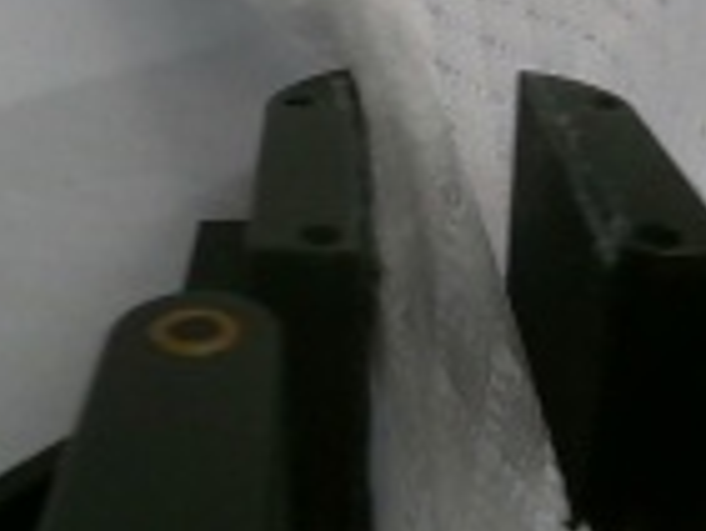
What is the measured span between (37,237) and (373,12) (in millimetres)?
42

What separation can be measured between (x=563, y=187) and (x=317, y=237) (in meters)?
0.022

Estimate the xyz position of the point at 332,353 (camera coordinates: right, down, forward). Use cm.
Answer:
(-0.1, 0.6, 8.0)

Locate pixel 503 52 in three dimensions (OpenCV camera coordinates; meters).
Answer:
(0.019, -0.026, 0.133)

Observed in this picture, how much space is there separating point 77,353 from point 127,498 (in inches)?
2.02

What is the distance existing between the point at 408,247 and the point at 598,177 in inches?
0.96

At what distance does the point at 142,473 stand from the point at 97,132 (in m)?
0.061

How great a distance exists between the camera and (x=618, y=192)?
84 millimetres

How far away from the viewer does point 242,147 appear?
10.6 cm

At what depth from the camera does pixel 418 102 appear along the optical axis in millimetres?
111

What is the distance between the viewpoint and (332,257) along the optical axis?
77mm

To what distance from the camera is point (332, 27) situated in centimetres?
11.2

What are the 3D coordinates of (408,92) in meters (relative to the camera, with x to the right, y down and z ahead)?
(0.006, -0.018, 0.111)

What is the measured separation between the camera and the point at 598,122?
9.5cm

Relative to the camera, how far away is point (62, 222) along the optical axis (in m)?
0.109

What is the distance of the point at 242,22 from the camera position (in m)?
0.109

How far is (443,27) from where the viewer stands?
0.128 m
